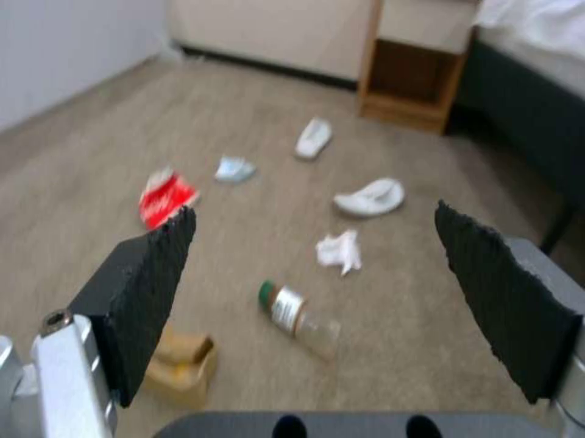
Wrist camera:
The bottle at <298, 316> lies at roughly 0.547 metres from the camera.
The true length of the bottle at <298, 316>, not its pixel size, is 0.166 metres.
